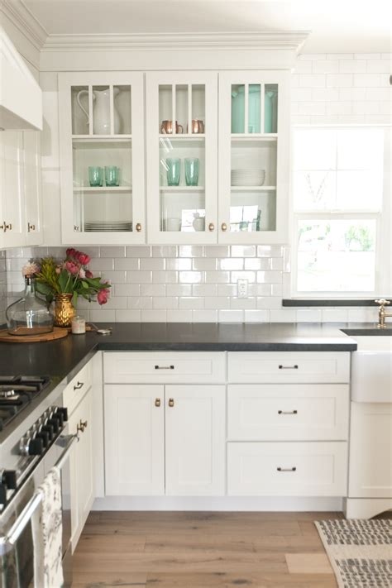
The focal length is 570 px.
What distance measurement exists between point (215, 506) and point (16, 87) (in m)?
2.31

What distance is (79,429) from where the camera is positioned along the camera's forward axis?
2.57 meters

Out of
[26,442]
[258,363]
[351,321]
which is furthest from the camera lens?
[351,321]

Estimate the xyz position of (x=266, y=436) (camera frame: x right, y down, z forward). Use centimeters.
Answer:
(37, 74, 298)

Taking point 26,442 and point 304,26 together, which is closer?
point 26,442

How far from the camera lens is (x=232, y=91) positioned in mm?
3158

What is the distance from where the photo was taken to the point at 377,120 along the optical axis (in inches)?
139

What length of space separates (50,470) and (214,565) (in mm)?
1128

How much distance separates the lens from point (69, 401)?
94.1 inches

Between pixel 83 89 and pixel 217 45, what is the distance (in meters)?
0.77

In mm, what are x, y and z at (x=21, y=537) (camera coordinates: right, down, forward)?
(-504, 700, 1647)

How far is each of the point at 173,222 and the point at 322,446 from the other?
1452 millimetres

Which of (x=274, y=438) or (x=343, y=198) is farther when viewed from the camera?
(x=343, y=198)

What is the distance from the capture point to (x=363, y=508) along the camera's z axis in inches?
118

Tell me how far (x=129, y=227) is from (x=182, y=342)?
29.9 inches

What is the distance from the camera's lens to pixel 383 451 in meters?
2.94

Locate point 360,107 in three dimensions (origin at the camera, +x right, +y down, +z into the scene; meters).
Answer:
(1.01, -1.14, 3.52)

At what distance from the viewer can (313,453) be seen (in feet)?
9.82

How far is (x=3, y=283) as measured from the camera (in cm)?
334

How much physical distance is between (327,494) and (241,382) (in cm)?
76

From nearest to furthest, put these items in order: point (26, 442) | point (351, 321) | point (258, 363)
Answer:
point (26, 442) → point (258, 363) → point (351, 321)

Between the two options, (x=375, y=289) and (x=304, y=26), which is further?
(x=375, y=289)

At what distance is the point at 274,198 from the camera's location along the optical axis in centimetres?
320
